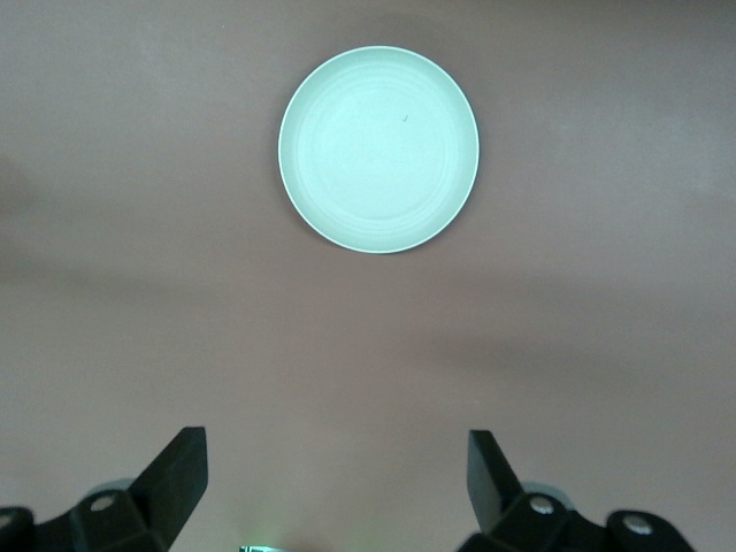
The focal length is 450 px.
Edge to edge, how wide is the pale green plate? Roughly is fine.
Answer:
In reality, the pale green plate is 23 centimetres wide.
How far from the camera would you say the pale green plate is? Roughly is fine.
Answer:
From the viewpoint of this photo, the pale green plate is 52 centimetres away.
